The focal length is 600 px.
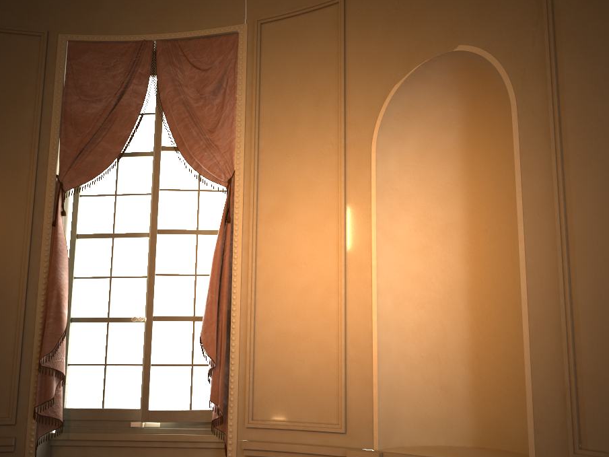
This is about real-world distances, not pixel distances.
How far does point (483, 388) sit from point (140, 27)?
3.52 metres

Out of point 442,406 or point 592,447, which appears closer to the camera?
point 592,447

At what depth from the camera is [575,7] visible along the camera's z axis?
2.82 m

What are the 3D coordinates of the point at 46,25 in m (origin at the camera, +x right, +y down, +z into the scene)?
(-1.90, -1.50, 4.61)

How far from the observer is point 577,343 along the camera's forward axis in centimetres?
257

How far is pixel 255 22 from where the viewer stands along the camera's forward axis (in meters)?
4.34

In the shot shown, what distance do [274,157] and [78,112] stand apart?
1.53 m

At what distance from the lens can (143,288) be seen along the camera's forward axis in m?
4.38

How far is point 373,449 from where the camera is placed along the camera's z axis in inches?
131

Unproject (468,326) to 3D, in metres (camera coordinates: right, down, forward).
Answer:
(0.99, 0.59, 3.54)

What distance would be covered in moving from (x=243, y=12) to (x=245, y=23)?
0.09 meters

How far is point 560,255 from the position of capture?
8.81 ft

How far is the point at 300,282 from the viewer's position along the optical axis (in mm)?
3804

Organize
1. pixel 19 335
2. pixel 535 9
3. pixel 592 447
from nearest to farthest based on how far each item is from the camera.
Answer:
pixel 592 447 → pixel 535 9 → pixel 19 335

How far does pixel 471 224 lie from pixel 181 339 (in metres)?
2.12

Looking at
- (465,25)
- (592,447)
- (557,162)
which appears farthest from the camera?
(465,25)

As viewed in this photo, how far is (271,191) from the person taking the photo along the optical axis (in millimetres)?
4038

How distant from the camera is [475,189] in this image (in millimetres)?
3676

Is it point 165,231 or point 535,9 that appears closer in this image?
point 535,9

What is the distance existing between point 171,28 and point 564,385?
3.63 meters

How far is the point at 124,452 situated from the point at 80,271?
134 centimetres

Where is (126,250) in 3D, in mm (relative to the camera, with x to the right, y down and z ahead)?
(-1303, 166, 4458)

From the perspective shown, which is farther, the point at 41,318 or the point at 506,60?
the point at 41,318
